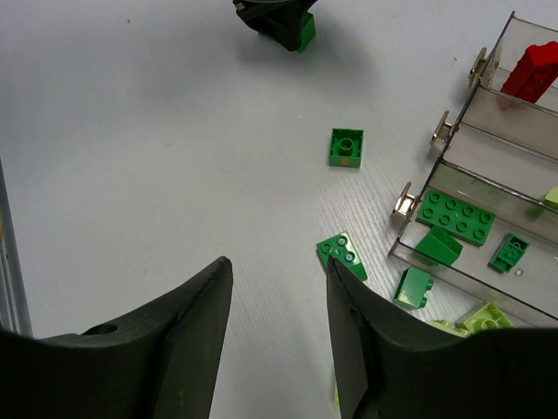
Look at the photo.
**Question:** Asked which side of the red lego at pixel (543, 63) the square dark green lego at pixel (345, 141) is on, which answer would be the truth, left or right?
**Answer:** left

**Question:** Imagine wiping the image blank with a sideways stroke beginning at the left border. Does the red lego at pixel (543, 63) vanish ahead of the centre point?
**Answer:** no

